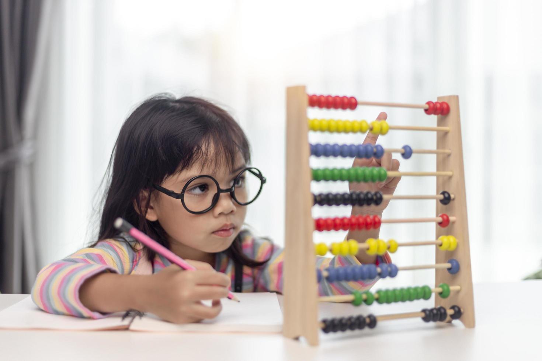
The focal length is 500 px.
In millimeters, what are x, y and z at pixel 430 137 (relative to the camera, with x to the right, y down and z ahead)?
(922, -246, 2902)

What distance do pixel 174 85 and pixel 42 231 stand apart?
109cm

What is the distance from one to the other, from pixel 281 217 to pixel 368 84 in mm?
918

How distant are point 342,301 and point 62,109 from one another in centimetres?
237

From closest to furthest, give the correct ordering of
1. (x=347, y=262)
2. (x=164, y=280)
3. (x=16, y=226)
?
(x=164, y=280) → (x=347, y=262) → (x=16, y=226)

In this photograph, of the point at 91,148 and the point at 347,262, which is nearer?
the point at 347,262

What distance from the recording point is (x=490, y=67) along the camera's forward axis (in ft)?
9.71

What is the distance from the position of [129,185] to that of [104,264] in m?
0.25

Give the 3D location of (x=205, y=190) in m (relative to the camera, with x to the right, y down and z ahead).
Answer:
(-0.14, 0.02, 1.10)

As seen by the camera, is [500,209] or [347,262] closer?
[347,262]

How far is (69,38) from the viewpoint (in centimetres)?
277

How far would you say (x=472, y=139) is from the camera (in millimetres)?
2953

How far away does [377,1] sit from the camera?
287 cm

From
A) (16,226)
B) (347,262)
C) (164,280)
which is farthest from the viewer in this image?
(16,226)

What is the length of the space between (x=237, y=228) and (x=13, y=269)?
1.98m

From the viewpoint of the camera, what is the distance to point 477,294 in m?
1.03

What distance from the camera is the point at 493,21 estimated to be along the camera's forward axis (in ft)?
9.65

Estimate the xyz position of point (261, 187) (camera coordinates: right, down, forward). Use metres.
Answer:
(-0.02, 0.02, 1.16)

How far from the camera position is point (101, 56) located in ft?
9.11

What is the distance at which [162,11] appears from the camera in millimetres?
2760

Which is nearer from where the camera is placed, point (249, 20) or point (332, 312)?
point (332, 312)

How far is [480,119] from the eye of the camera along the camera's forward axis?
2.94 meters

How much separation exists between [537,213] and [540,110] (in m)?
0.61
